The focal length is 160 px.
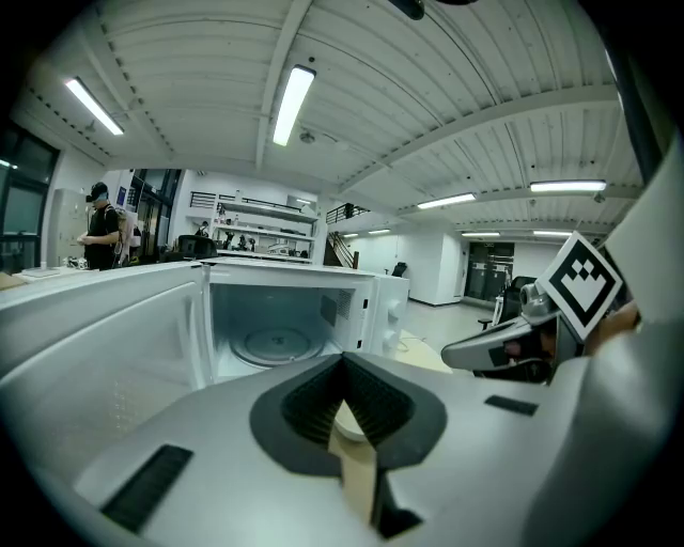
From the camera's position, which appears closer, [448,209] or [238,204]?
[238,204]

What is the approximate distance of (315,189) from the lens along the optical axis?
344.6 centimetres

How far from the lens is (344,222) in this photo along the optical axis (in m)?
5.763

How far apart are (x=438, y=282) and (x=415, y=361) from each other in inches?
195.82

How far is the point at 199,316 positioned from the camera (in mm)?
195

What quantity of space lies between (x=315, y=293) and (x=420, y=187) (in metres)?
3.556

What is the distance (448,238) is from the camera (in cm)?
456.7

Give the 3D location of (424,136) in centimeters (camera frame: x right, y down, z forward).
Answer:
(113.0, -189.1, 166.7)

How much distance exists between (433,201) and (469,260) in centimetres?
374.7

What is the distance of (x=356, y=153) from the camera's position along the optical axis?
2.379m

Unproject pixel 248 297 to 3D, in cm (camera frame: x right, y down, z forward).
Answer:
(-30.5, 7.4, 48.7)

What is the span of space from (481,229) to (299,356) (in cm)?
604.3

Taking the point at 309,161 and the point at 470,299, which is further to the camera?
the point at 470,299

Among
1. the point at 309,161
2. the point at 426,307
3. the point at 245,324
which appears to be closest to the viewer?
the point at 245,324

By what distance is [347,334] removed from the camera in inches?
14.97

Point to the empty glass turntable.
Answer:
(277, 345)

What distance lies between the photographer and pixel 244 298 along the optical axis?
0.479 meters

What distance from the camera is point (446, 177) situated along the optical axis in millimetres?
2526
